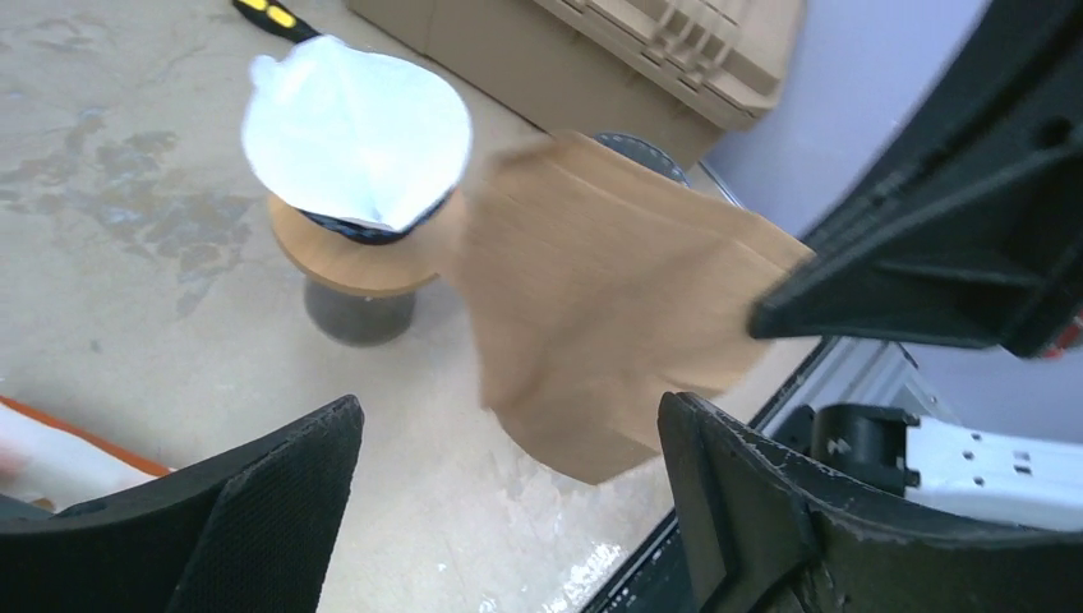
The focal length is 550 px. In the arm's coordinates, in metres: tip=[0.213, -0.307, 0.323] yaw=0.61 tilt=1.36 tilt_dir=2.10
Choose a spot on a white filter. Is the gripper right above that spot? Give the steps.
White filter: at (355, 130)
Where the gripper would land: (394, 533)
Offset right in the picture ≈ -0.066 m
Offset up in the picture ≈ 0.181 m
Picture right, in the arm's axes = (cos(yaw), sin(yaw)) = (cos(0.61), sin(0.61)) = (0.820, 0.573)
Picture up, in the arm's axes = (-sin(yaw), cos(yaw)) = (-0.573, 0.820)
Move = offset right · picture right + offset up · picture up = -0.066 · (0.820, 0.573) + 0.181 · (-0.573, 0.820) = (-0.158, 0.111) m
Target = tip + move = (0.213, -0.307) + (-0.158, 0.111) = (0.055, -0.196) m
Distance to move = √((-0.158)² + 0.111²) = 0.193 m
Lined up (within 0.02 m)? 0.193 ≥ 0.02, so no
